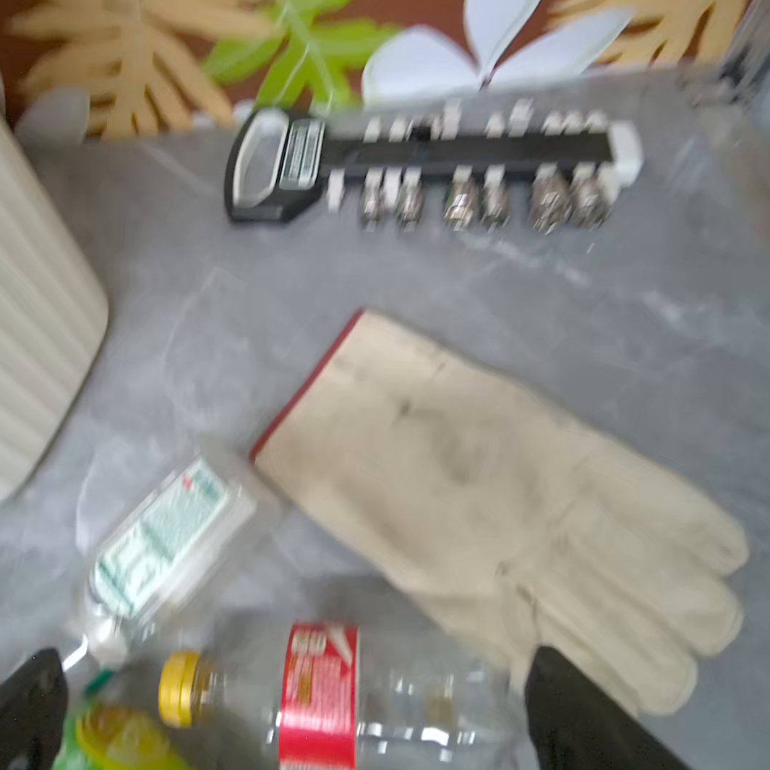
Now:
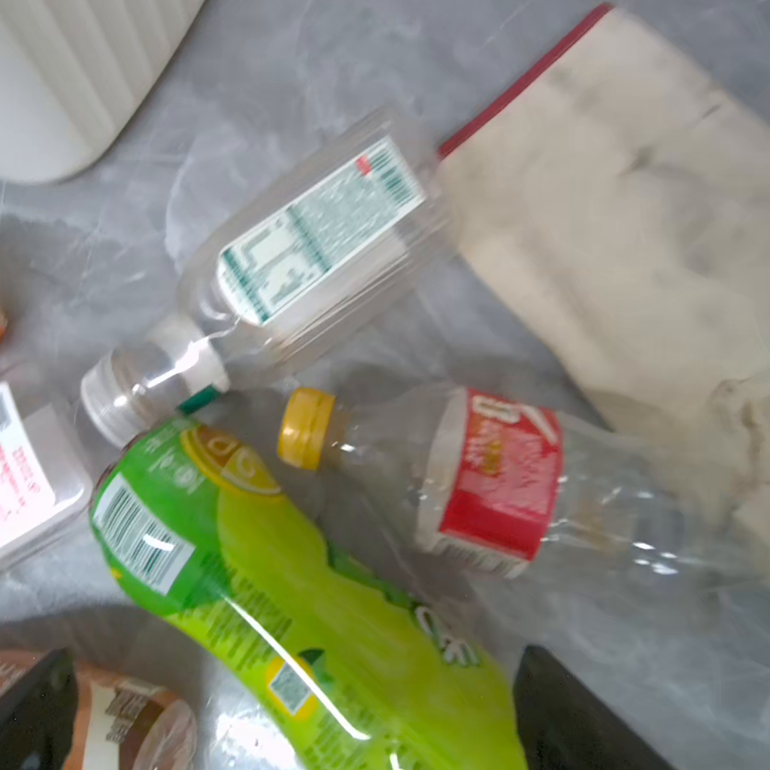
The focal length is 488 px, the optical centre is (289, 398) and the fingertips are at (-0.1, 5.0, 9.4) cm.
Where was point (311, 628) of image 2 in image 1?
out of view
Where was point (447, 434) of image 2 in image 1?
[274, 674]
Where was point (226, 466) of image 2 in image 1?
[112, 744]
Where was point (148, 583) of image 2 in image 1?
out of view
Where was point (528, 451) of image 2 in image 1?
[331, 676]
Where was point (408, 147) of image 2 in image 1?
[216, 462]
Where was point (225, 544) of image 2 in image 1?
out of view
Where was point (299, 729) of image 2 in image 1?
out of view
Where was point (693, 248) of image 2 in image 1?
[452, 466]
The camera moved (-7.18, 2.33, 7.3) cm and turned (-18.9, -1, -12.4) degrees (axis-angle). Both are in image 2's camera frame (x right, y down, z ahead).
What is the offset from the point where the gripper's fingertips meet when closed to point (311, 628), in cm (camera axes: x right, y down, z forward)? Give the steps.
In image 1: out of view, so can't triangulate
Depth by eye ≈ 15.5 cm
Right of the camera ≈ 0.7 cm
Down from the camera ≈ 6.8 cm
Offset = (right, down, depth) − fingertips = (0.7, 6.8, 15.5) − (-0.1, 5.0, 9.4) = (0.8, 1.8, 6.1) cm
Is that point where the fingertips would close? no
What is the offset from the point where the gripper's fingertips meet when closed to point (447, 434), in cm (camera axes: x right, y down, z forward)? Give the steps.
In image 1: (274, 674)
Lens distortion: small
Without the rotation = (274, 674) rotated by (18.9, 1, 12.4) degrees = (248, 483)
Shift in x = 248 − 447 = -199 px
Pixels from centre = 248 − 289 = -41 px
Depth = (focal length × move right − pixels from centre × move ahead) ÷ shift = (488 × (-7.18) − (-41) × 7.3) ÷ (-199) = (-3503.84 − (-299.3)) ÷ (-199) = -3204.54 ÷ (-199) = 16.1 cm
Right of the camera = (x − centre x) × depth ÷ focal length = (447 − 289) × 16.1 ÷ 488 = 5.2 cm
Down from the camera = (y − centre y) × depth ÷ focal length = (434 − 398) × 16.1 ÷ 488 = 1.2 cm
Offset = (right, down, depth) − fingertips = (5.2, 1.2, 16.1) − (-0.1, 5.0, 9.4) = (5.3, -3.8, 6.7) cm
Is that point where the fingertips would close? no
